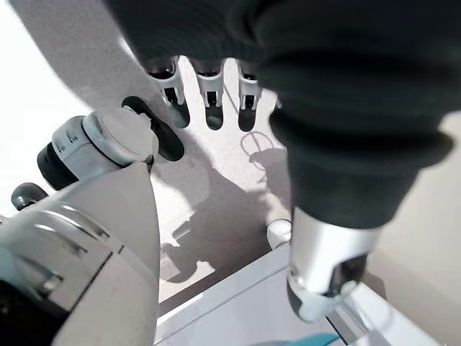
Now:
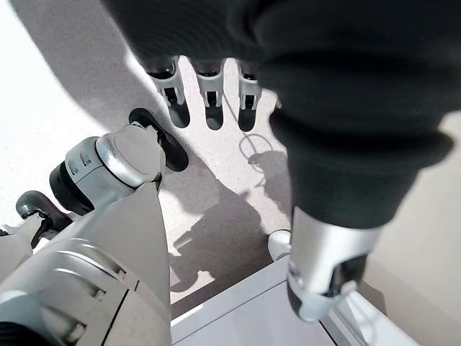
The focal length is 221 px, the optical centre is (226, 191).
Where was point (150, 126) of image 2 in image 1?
[143, 113]
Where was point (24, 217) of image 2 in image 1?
[19, 209]
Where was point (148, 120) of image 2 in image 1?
[141, 108]
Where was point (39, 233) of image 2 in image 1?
hidden
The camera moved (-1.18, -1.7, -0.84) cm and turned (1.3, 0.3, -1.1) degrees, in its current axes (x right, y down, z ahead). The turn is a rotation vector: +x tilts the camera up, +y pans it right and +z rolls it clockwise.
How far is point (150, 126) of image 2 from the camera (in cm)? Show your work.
In image 1: (143, 113)
Lens distortion: small
Corrected for the turn = (143, 113) rotated by (-1.3, -0.3, 1.1) degrees = (144, 117)
Parallax in y = 117 - 126 = -9 px, too small to triangulate
Estimated depth ≈ 57.1 cm
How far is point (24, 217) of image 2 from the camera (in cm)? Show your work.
In image 1: (19, 209)
Lens distortion: too large to triangulate
Estimated depth ≈ 58.2 cm
